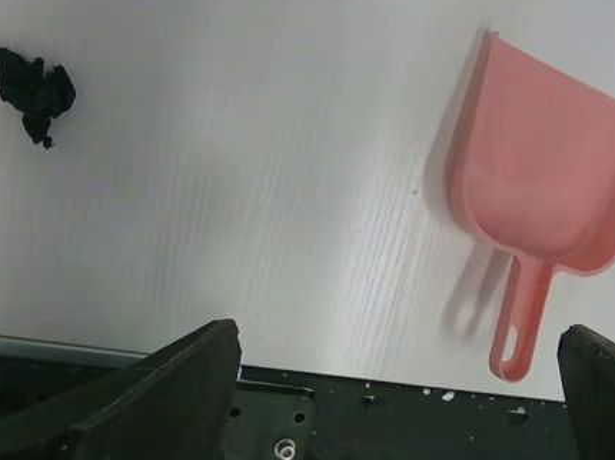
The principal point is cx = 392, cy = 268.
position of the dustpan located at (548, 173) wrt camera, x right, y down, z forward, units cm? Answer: 10.7, -6.4, 38.1
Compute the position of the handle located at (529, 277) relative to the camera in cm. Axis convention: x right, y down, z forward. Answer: 8.9, 0.6, 36.1
